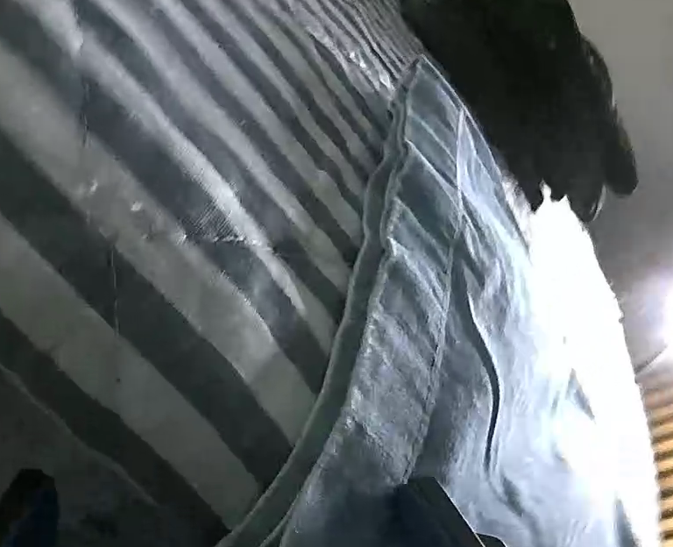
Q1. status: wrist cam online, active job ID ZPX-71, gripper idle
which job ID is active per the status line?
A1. ZPX-71

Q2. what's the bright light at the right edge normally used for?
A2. lighting up the area

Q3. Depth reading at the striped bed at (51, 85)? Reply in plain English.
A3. Measured from the camera, the striped bed at (51, 85) is 0.087 m away.

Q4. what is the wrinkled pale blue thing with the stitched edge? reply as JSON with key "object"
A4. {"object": "cloth"}

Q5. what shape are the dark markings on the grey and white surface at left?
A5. They are long, roughly parallel bands.

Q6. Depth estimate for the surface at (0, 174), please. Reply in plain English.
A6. The distance from the camera to the surface at (0, 174) is 0.073 m.

